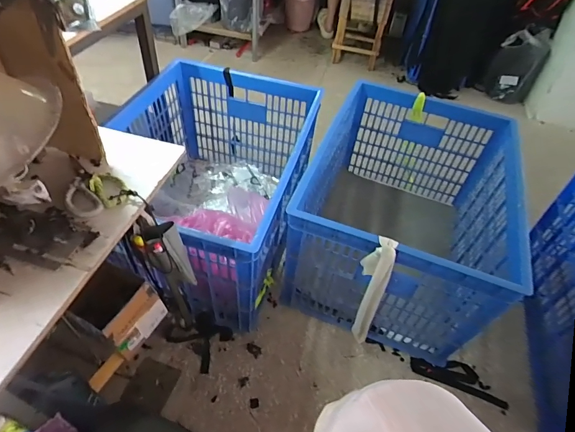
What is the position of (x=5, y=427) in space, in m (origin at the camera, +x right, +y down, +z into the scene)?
(-0.498, 0.374, 0.642)

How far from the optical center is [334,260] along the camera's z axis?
1071 millimetres

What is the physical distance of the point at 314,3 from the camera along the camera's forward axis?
258.2 cm

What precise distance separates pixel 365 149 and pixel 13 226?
1.350 meters

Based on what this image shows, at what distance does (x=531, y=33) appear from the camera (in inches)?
71.40

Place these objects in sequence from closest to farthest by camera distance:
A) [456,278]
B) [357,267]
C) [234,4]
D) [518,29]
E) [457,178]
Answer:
[456,278]
[357,267]
[457,178]
[518,29]
[234,4]

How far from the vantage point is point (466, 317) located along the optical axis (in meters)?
1.022

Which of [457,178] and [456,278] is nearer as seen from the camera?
[456,278]

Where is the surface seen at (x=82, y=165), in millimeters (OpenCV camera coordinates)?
(-408, -101, 726)

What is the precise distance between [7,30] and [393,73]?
2.256 meters

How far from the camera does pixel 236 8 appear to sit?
7.233 ft

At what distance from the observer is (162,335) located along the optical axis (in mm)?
1228

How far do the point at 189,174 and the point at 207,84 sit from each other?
1.227ft

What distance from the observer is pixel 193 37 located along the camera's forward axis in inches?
98.29

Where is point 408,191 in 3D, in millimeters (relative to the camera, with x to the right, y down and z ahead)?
(558, -113, 1676)

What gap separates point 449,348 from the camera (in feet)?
3.856

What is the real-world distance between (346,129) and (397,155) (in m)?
0.300

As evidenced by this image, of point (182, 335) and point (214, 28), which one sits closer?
point (182, 335)

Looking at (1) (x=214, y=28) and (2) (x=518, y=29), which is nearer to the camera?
(2) (x=518, y=29)

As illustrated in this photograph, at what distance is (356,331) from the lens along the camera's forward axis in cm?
117.8

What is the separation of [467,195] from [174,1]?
201.9 centimetres

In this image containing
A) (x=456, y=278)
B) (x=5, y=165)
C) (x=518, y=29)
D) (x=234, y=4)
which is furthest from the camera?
(x=234, y=4)

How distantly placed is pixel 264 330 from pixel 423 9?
194.8 cm
